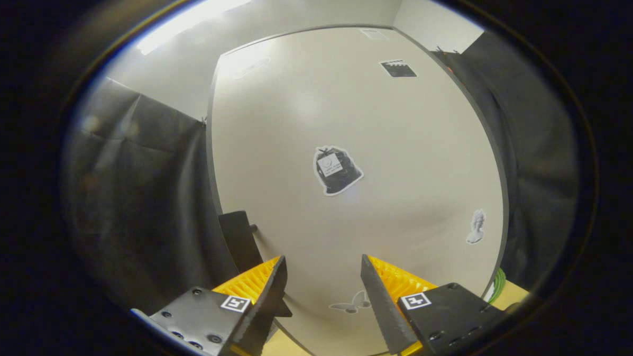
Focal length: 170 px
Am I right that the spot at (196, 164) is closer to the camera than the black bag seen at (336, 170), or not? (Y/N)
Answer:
N
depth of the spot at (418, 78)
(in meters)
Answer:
About 0.152 meters
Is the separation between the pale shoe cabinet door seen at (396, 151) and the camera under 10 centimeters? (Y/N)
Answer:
N
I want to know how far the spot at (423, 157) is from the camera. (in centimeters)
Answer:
About 14.1 centimeters
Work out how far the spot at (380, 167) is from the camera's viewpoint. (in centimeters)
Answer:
About 14.8 centimeters
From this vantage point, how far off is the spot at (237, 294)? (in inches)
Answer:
About 2.7 inches
